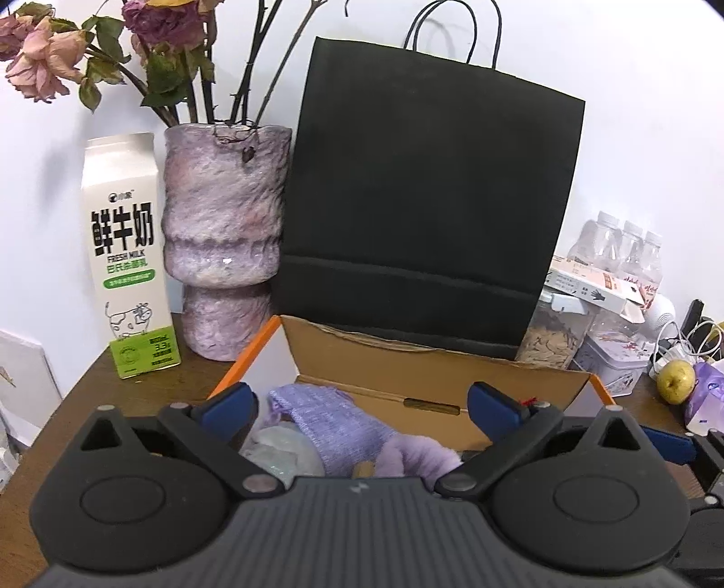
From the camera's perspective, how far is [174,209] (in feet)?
0.835

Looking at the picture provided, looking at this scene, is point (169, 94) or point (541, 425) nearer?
point (541, 425)

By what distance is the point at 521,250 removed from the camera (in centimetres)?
28.4

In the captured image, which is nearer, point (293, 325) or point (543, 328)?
point (293, 325)

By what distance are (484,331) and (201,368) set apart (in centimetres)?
29.3

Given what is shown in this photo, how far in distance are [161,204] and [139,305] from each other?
0.310 ft

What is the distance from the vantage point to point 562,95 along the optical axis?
21.7 centimetres

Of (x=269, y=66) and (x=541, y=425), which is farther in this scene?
(x=269, y=66)

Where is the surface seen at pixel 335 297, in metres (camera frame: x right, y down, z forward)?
(-0.023, -0.004, 0.311)

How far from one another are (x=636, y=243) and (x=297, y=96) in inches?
20.58

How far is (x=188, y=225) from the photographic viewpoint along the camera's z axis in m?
0.257

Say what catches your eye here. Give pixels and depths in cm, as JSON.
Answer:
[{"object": "milk carton", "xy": [127, 253], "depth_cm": 23.9}, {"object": "purple vase", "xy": [224, 235], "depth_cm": 26.4}, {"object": "black paper bag", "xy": [426, 195], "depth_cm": 27.2}, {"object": "cardboard box", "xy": [407, 362], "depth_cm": 30.5}]

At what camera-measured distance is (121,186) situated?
0.213 metres

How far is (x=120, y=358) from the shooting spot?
26.8cm

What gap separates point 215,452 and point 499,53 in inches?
17.72

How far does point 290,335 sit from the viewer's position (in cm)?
31.0

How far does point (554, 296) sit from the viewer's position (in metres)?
0.312

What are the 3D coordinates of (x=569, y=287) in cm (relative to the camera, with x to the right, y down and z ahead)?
(22.7, -1.5, 31.6)
